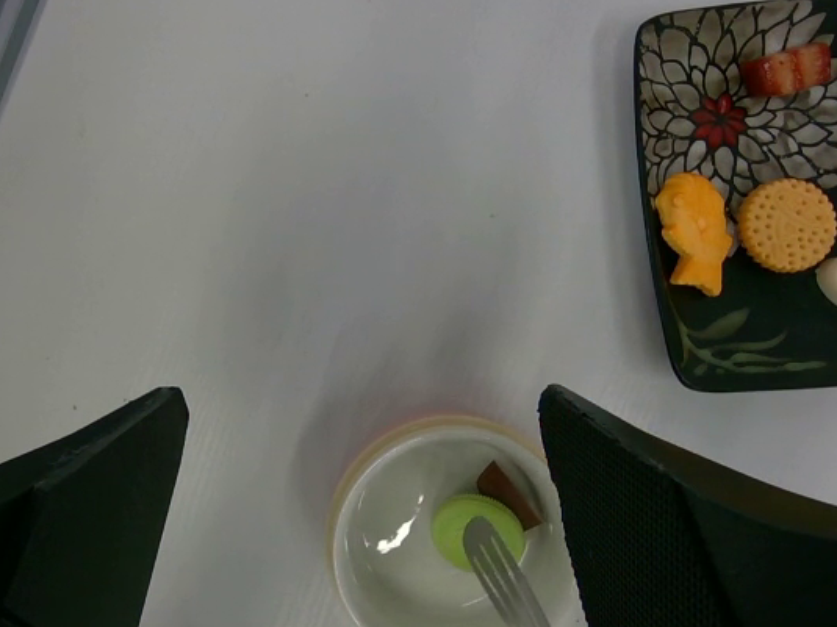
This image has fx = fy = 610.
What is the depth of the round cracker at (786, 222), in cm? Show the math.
Actual size ≈ 4.8 cm
Edge pixels: (786, 179), (786, 272)
Size in the image = 272 − 179 = 93 px
Distance = focal length × actual size / size in the image = 610 × 4.8 / 93 = 31.5 cm
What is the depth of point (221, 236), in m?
0.326
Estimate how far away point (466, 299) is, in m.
0.324
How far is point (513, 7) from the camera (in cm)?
32.9
